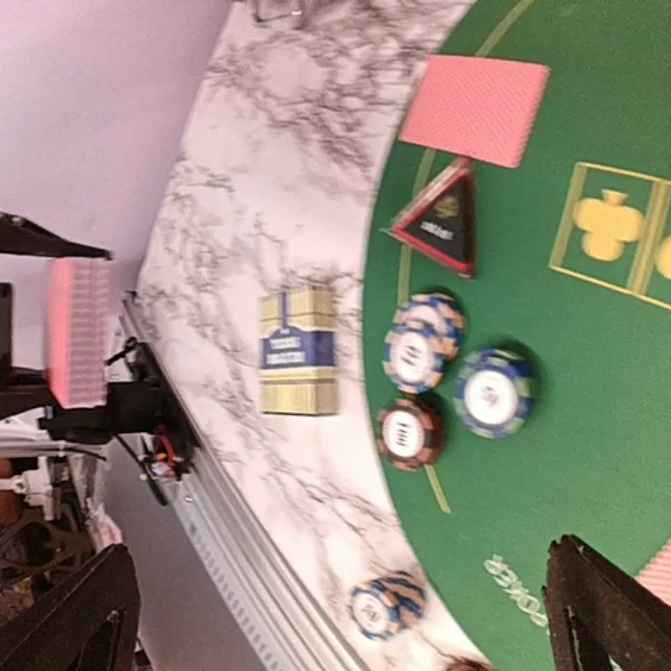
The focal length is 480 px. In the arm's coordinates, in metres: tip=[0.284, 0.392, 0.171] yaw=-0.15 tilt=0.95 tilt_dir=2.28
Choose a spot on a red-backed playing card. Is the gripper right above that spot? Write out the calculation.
Red-backed playing card: at (473, 108)
Where the gripper would land: (586, 463)
Gap right in the image ≈ -0.048 m
Gap up in the image ≈ 0.197 m
Image right, in the arm's axes = (cos(yaw), sin(yaw)) = (cos(-0.15), sin(-0.15)) = (0.989, -0.149)
Image up, in the arm's axes = (-sin(yaw), cos(yaw)) = (0.149, 0.989)
Move = gap right · image right + gap up · image up = -0.048 · (0.989, -0.149) + 0.197 · (0.149, 0.989) = (-0.018, 0.202) m
Goal = tip + move = (0.284, 0.392) + (-0.018, 0.202) = (0.266, 0.594) m
Length of the move = √((-0.018)² + 0.202²) = 0.203 m
Lined up (within 0.02 m)? 0.203 ≥ 0.02, so no
